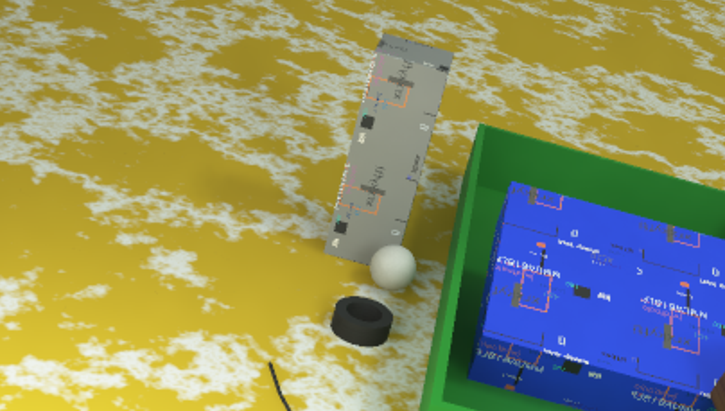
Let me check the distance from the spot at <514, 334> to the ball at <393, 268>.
162 mm
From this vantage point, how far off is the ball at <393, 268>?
1121 mm
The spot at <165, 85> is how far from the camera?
1483 mm
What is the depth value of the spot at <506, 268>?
1053 mm
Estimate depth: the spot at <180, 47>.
1616 mm
